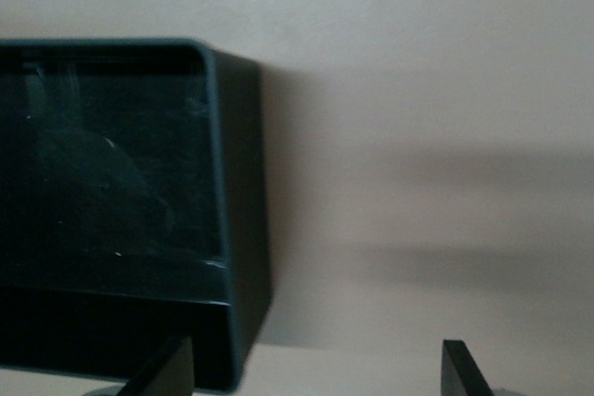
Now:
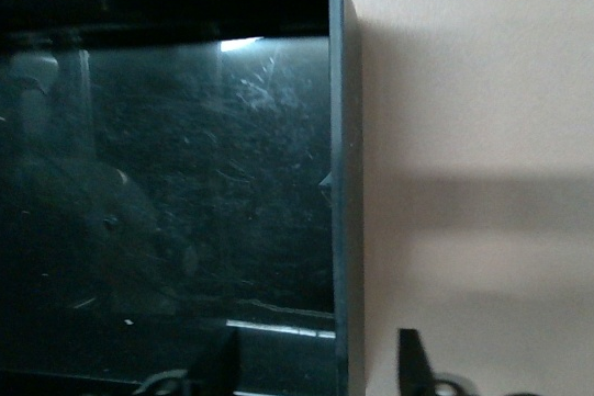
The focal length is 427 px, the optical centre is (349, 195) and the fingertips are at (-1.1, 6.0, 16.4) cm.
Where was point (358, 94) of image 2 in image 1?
[252, 114]
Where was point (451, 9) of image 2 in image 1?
[316, 59]
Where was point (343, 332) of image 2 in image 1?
[228, 260]
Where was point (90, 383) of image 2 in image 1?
[93, 295]
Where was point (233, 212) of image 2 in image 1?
[185, 182]
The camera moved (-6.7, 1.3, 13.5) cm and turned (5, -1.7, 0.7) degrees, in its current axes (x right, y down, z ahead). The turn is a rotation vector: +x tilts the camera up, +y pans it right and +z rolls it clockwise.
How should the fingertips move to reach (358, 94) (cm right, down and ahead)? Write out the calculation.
Same point in image 1: (252, 114)
Lens distortion: small
Corrected for the turn = (252, 114) rotated by (-5, 1.7, -0.7) degrees = (266, 154)
Parallax in x = 266 - 358 = -92 px
Pixels from centre = 266 - 349 = -83 px
Depth = (focal length · move right - pixels from centre · move ahead) / parallax = (427 · (-6.7) - (-83) · 13.5) / (-92) = (-2860.9 - (-1120.5)) / (-92) = -1740.4 / (-92) = 18.9 cm
Right of the camera = (x - centre x) · depth / focal length = (358 - 349) · 18.9 / 427 = 0.4 cm
Down from the camera = (y - centre y) · depth / focal length = (94 - 195) · 18.9 / 427 = -4.5 cm
From the fingertips = (right, down, depth) - fingertips = (0.4, -4.5, 18.9) - (-1.1, 6.0, 16.4) = (1.5, -10.5, 2.5) cm
Between the fingers? no
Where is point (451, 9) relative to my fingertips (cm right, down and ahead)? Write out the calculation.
Same point in image 1: (316, 59)
Lens distortion: small
Corrected for the turn = (316, 59) rotated by (-5, 1.7, -0.7) degrees = (328, 100)
Parallax in x = 328 - 451 = -123 px
Pixels from centre = 328 - 349 = -21 px
Depth = (focal length · move right - pixels from centre · move ahead) / parallax = (427 · (-6.7) - (-21) · 13.5) / (-123) = (-2860.9 - (-283.5)) / (-123) = -2577.4 / (-123) = 21.0 cm
Right of the camera ≈ 5.1 cm
Down from the camera ≈ -9.3 cm
From the fingertips = (right, down, depth) - fingertips = (5.1, -9.3, 21.0) - (-1.1, 6.0, 16.4) = (6.2, -15.3, 4.6) cm
Between the fingers? no
